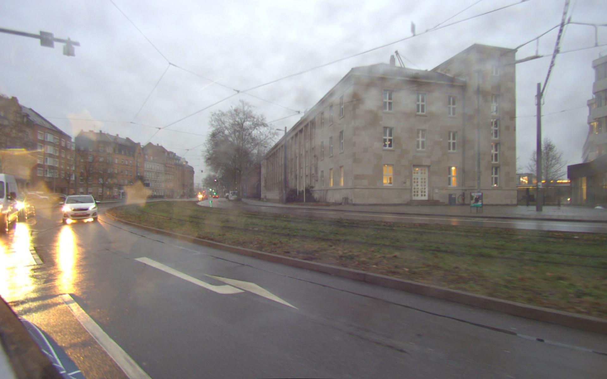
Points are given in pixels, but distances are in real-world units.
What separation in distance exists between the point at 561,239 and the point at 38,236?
56.9 feet

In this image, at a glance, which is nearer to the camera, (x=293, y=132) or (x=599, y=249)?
(x=599, y=249)

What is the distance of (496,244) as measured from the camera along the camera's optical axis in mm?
8400

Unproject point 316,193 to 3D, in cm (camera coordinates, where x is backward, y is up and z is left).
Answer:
(-4069, -64, -234)

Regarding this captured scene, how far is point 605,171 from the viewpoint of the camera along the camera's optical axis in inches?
1423

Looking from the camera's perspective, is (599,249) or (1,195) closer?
(599,249)

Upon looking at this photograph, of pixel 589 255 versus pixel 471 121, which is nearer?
pixel 589 255

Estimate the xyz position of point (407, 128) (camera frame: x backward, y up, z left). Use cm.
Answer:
(-3070, 567, -1057)

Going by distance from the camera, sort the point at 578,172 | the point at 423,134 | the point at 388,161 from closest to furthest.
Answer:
the point at 388,161 → the point at 423,134 → the point at 578,172

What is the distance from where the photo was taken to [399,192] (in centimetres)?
3024

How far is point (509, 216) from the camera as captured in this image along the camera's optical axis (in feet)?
54.8

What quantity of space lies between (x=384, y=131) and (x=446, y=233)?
21295 mm

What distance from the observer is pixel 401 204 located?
30.3 m

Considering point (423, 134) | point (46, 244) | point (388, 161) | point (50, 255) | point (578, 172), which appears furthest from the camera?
point (578, 172)

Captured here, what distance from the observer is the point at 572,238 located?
9.63 metres

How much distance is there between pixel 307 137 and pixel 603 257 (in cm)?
4077

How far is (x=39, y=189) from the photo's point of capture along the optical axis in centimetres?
7119

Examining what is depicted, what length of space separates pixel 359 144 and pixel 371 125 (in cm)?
221

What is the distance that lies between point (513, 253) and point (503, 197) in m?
28.8

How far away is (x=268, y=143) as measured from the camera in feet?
192

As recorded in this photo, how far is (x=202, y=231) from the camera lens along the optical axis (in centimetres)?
1120

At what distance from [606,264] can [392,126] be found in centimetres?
2551

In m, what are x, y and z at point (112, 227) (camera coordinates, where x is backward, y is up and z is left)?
(-14.10, -1.68, 8.32)
